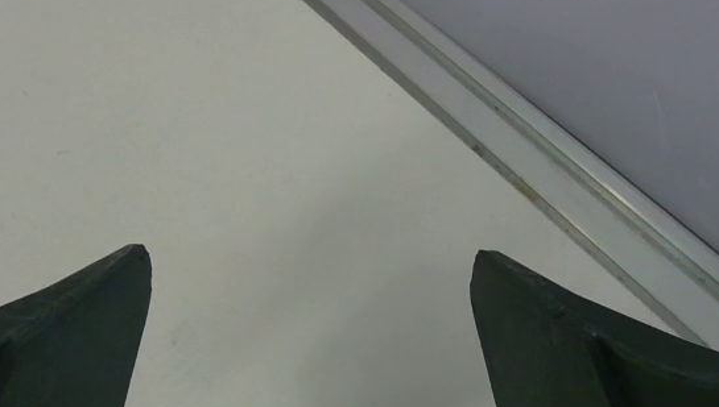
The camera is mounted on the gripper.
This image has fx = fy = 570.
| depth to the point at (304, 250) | 11.8 in. |
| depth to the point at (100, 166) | 13.0 in. |
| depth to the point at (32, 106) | 13.9 in. |
